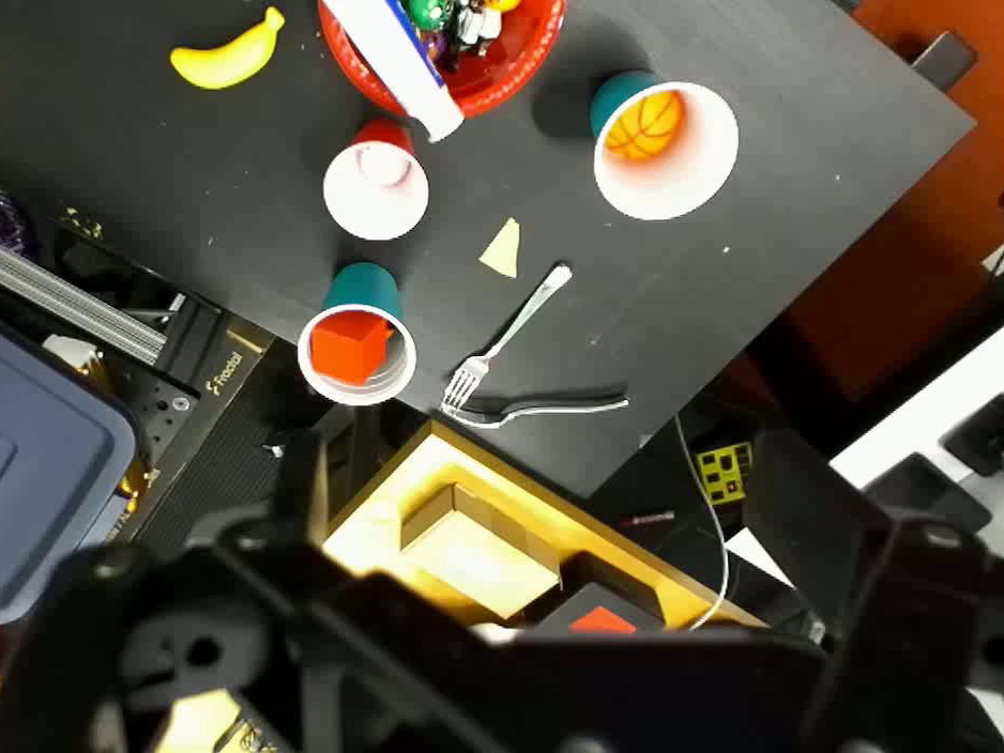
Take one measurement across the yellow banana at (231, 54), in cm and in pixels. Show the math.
Physical size ≈ 8.2 cm
Edges: (182, 76), (276, 35)
Size in pixels = √((276 - 182)² + (76 - 35)²) = 103 px
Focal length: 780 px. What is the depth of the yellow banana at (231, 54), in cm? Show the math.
Distance = focal length · physical size / size in pixels = 780 · 8.2 / 103 = 62.1 cm
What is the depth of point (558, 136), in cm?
66.6
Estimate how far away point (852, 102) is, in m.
0.641
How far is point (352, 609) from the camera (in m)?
0.092
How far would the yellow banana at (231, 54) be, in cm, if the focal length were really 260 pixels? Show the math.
Distance = focal length · physical size / size in pixels = 260 · 8.2 / 103 = 20.7 cm
